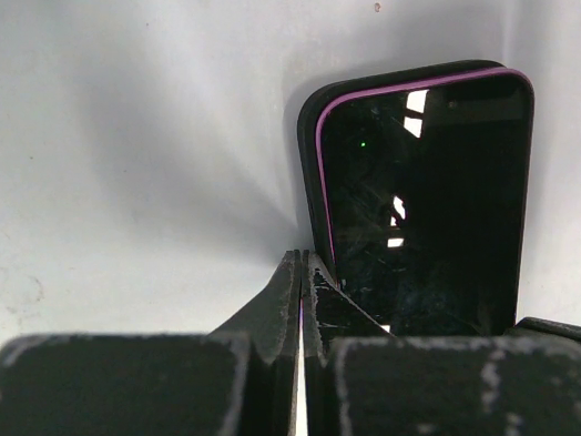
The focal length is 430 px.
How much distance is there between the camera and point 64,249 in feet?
0.442

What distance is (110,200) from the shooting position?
0.133 metres

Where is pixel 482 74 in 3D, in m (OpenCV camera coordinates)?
(0.062, -0.046, 0.137)

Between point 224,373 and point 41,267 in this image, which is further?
point 41,267

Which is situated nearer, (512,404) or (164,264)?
(512,404)

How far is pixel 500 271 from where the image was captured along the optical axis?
0.552ft

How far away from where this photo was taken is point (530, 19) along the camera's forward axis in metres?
0.150

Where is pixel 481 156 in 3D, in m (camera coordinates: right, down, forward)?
(0.067, -0.021, 0.148)

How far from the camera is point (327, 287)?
4.29 inches

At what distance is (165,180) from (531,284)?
0.170 m

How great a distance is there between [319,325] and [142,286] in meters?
0.082

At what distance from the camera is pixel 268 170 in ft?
0.472

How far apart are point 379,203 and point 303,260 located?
32 mm

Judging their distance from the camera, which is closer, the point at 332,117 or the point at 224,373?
the point at 224,373

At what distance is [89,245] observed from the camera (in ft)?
0.449

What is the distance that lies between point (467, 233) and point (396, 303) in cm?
3.7

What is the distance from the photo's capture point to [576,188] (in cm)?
18.5

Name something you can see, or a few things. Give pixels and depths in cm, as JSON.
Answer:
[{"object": "phone", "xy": [426, 198], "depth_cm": 14.7}]
